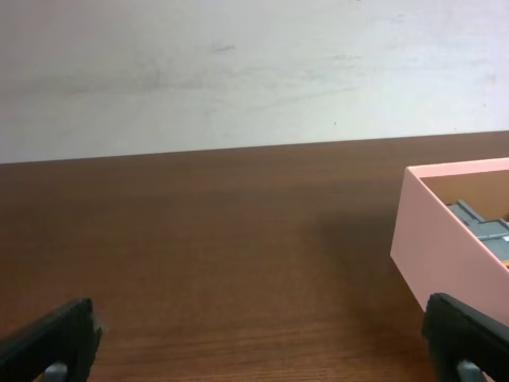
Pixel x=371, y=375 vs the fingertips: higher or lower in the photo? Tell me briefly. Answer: Pixel x=371, y=375 is lower in the photo.
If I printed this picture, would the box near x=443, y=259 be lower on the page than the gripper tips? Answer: No.
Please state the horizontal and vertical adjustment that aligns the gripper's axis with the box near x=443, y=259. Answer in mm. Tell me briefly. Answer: Shift 137 millimeters to the right and 89 millimeters down.
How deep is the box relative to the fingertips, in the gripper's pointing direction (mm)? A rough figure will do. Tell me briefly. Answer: Roughly 141 millimeters.
